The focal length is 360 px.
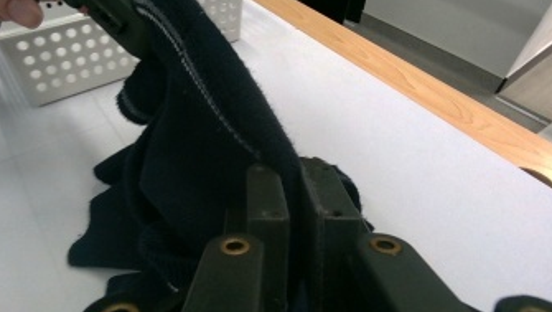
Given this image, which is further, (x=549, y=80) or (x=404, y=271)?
(x=549, y=80)

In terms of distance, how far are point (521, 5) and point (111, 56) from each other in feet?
5.206

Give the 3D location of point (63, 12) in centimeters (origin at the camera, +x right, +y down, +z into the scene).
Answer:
(-29.8, -20.1, 48.9)

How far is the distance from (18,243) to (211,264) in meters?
0.273

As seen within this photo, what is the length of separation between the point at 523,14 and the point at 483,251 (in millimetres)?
1508

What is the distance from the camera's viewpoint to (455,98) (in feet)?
1.551

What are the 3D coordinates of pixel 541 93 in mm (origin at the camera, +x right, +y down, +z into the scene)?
(1176, -277, 1663)

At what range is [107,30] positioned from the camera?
18.2 cm

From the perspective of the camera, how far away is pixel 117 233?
26.3cm

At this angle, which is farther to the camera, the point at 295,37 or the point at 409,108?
the point at 295,37

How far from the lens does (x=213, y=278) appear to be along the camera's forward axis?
6.1 cm

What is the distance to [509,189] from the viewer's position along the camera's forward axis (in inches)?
13.44

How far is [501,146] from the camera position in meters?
0.416

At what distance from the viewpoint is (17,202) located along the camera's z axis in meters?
0.285

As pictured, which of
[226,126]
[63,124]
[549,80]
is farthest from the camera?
[549,80]

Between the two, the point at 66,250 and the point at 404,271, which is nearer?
the point at 404,271

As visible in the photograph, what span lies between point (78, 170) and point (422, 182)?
0.316 metres

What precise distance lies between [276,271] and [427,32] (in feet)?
6.236

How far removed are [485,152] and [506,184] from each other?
4.1 cm

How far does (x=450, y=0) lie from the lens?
5.213ft

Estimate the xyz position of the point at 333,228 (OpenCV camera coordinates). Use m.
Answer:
(0.012, 0.016, 0.077)

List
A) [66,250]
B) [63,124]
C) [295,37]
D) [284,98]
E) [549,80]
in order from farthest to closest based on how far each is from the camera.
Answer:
[549,80] → [295,37] → [284,98] → [63,124] → [66,250]

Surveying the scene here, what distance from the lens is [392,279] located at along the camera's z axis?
6.2cm
